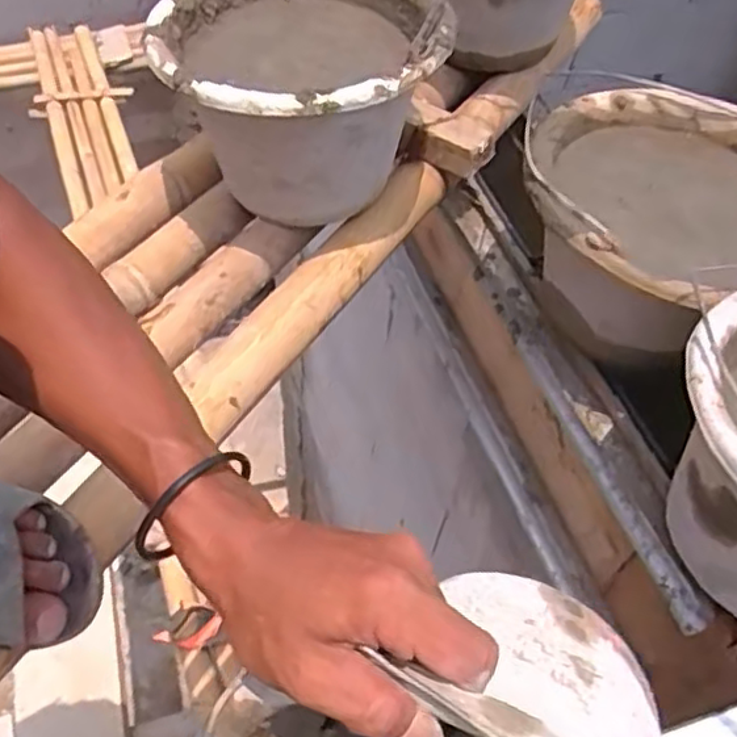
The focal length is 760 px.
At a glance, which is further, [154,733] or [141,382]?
[154,733]

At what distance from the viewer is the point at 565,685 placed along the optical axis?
355mm

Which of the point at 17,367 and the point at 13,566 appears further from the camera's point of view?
the point at 13,566

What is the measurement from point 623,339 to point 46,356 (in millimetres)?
471

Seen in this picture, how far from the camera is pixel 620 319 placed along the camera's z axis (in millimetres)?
624

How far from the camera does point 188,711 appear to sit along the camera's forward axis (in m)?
1.97

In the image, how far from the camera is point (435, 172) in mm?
764

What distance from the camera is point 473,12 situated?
0.80 metres

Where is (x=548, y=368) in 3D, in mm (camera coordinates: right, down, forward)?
(166, -1, 715)

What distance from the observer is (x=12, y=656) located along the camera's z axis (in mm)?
477

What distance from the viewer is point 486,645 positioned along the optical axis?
0.928ft

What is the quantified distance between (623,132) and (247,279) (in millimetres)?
362

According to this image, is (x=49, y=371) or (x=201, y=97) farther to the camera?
(x=201, y=97)

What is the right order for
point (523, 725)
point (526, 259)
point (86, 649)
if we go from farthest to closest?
1. point (86, 649)
2. point (526, 259)
3. point (523, 725)

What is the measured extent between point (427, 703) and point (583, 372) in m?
0.46

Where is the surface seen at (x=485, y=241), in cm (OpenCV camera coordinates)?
(12.3, -13.5, 80.9)

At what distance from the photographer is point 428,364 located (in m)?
1.28

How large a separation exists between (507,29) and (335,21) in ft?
0.69

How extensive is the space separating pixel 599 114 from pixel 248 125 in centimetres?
31.0

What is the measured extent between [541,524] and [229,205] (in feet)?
1.49

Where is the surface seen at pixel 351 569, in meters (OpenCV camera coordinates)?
(-0.007, 0.077, 0.296)

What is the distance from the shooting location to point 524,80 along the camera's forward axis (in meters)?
0.86

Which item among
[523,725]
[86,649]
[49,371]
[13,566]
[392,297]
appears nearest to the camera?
[523,725]
